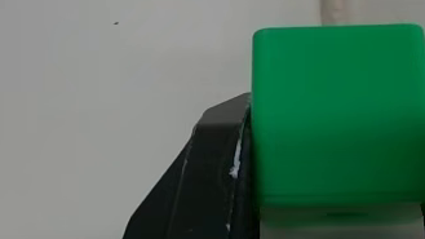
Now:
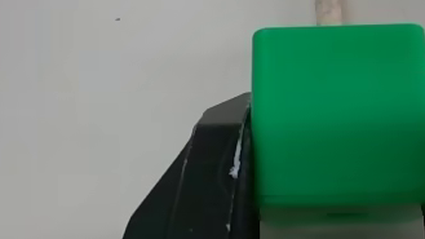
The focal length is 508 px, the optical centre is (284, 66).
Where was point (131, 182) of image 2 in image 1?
[125, 187]
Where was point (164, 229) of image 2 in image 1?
on the gripper
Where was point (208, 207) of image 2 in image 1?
on the gripper
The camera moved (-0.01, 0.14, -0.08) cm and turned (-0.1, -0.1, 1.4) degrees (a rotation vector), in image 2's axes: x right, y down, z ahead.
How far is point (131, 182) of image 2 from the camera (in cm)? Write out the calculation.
Same point in image 1: (125, 187)
Lens distortion: small
Corrected for the turn = (125, 187) rotated by (0.1, 0.1, -1.4) degrees = (129, 190)
Shift in y = 190 - 182 = 8 px, too small to triangulate
Depth by eye: about 10.0 cm
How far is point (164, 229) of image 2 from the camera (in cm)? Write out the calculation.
Same point in image 1: it moves with the camera, so can't triangulate
Depth by eye: about 6.2 cm
